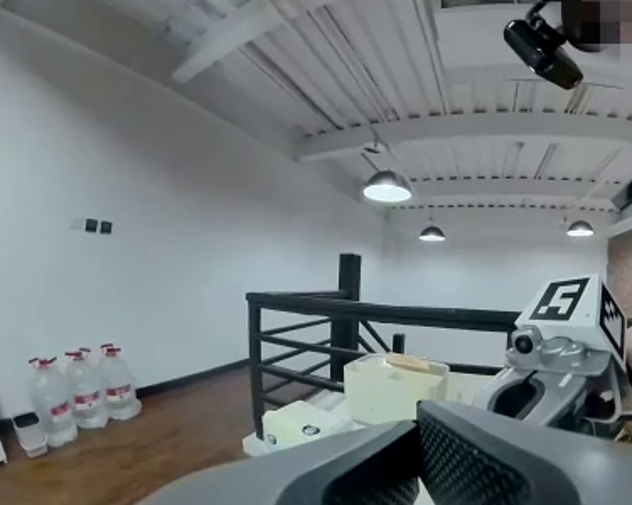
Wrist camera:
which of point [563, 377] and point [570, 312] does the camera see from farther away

point [570, 312]

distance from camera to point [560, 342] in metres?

0.128 metres

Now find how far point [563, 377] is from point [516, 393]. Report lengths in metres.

0.044 metres

